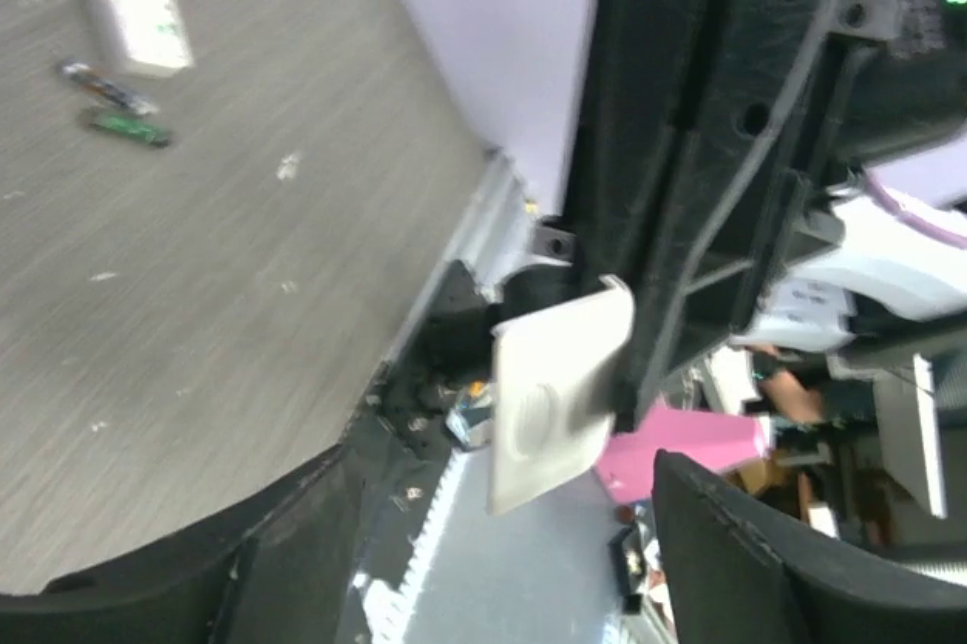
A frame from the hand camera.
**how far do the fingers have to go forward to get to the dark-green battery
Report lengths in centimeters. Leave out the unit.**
24.5

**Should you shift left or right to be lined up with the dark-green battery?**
left

